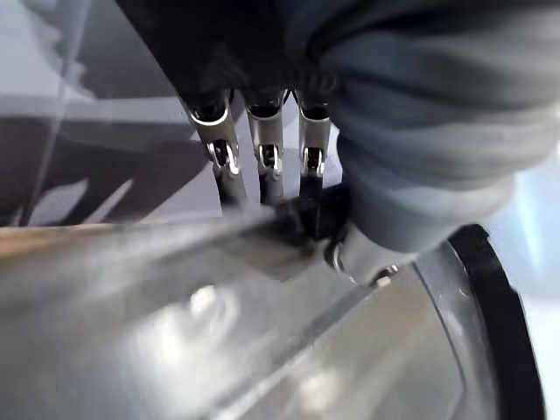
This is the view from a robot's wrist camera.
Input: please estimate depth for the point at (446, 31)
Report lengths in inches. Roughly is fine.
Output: about 2 inches
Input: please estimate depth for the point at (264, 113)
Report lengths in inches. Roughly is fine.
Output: about 5 inches
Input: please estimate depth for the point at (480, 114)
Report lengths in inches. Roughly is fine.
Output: about 2 inches
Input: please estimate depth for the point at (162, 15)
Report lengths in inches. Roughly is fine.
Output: about 3 inches
